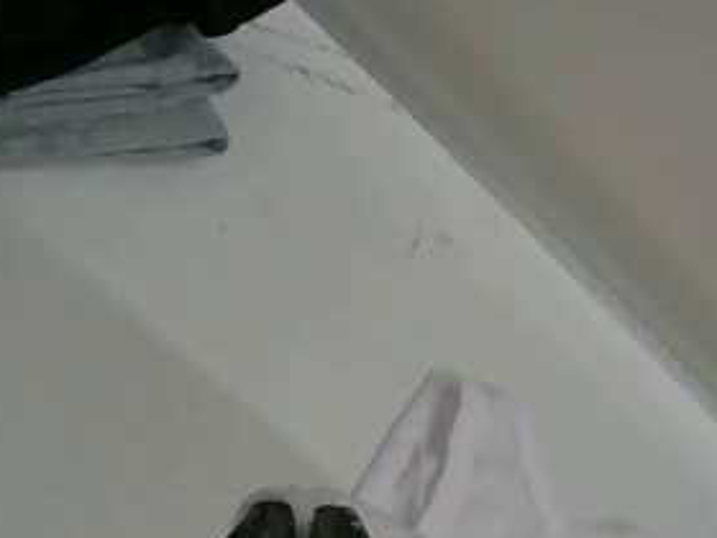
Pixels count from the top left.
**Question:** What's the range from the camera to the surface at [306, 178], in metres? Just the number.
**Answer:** 0.455

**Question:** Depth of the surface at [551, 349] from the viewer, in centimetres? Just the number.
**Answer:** 49.7

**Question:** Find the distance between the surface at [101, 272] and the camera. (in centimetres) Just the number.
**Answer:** 37.7

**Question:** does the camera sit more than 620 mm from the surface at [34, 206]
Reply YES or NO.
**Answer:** NO

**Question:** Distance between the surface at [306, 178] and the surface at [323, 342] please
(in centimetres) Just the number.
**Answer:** 7.9

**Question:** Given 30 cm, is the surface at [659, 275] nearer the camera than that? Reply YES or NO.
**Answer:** NO

